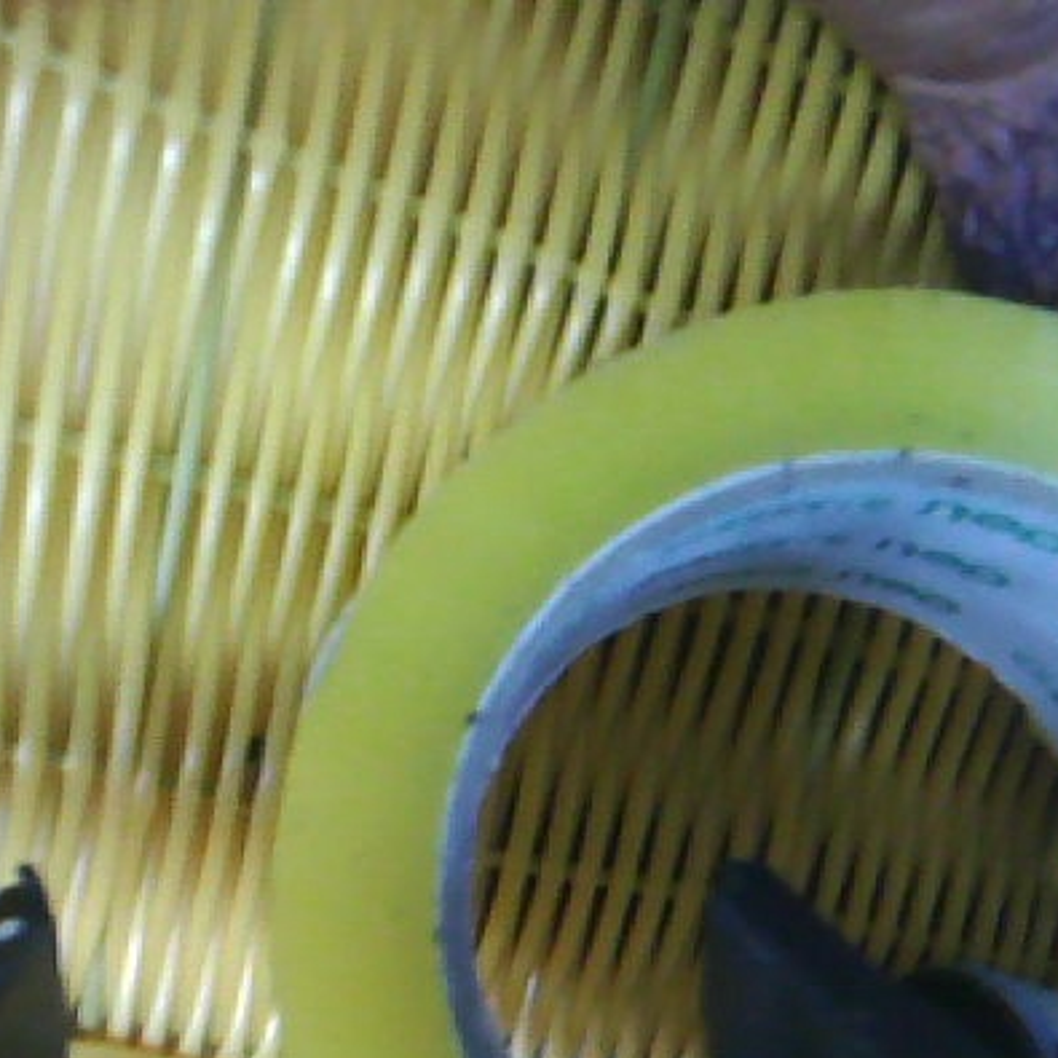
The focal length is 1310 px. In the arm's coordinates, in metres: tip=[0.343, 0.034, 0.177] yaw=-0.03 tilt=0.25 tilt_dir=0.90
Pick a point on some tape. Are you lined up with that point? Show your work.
Tape: at (970, 467)
Going straight down, the gripper lands at: (379, 969)
Offset right in the image ≈ 0.060 m
Offset up in the image ≈ 0.043 m
Image right, in the arm's axes = (cos(yaw), sin(yaw)) = (cos(-0.03), sin(-0.03)) = (1.000, -0.030)
Image up, in the arm's axes = (-sin(yaw), cos(yaw)) = (0.030, 1.000)
Move = offset right × image right + offset up × image up = 0.060 × (1.000, -0.030) + 0.043 × (0.030, 1.000) = (0.061, 0.041) m
New position = tip + move = (0.343, 0.034) + (0.061, 0.041) = (0.404, 0.075) m
Length of the move = √(0.061² + 0.041²) = 0.073 m
Lined up (within 0.02 m)? 0.073 ≥ 0.02, so no
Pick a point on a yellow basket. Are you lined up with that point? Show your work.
Yellow basket: at (167, 287)
Going straight down, the gripper lands at: (379, 969)
Offset right in the image ≈ -0.015 m
Offset up in the image ≈ 0.065 m
Image right, in the arm's axes = (cos(yaw), sin(yaw)) = (cos(-0.03), sin(-0.03)) = (1.000, -0.030)
Image up, in the arm's axes = (-sin(yaw), cos(yaw)) = (0.030, 1.000)
Move = offset right × image right + offset up × image up = -0.015 × (1.000, -0.030) + 0.065 × (0.030, 1.000) = (-0.013, 0.065) m
New position = tip + move = (0.343, 0.034) + (-0.013, 0.065) = (0.330, 0.099) m
Length of the move = √((-0.013)² + 0.065²) = 0.066 m
Lined up (within 0.02 m)? 0.066 ≥ 0.02, so no
